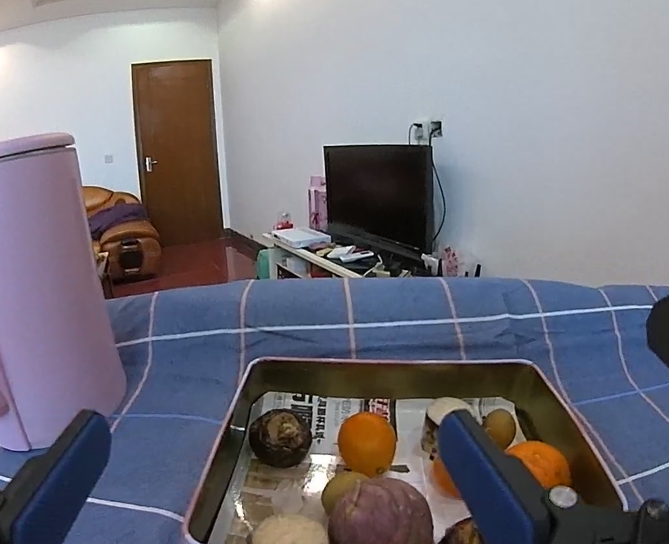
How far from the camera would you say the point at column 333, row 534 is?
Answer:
about 0.14 metres
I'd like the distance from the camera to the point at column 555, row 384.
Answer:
about 0.29 metres
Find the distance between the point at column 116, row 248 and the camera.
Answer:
about 2.74 metres
